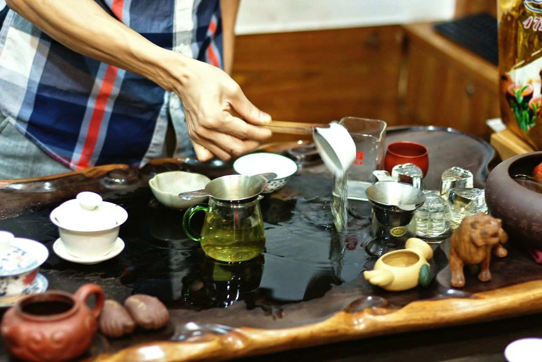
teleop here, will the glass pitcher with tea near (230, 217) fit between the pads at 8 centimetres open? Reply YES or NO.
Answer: NO
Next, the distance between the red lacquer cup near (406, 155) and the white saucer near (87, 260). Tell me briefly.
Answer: Looks like 58 centimetres.
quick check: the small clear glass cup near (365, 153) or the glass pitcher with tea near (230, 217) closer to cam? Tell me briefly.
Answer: The glass pitcher with tea is nearer.
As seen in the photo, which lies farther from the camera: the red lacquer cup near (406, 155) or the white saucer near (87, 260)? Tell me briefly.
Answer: The red lacquer cup is farther.
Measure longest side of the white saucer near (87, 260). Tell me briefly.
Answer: Maybe 9 centimetres.
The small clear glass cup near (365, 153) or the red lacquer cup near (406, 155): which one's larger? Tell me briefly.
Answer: The small clear glass cup comes out bigger.
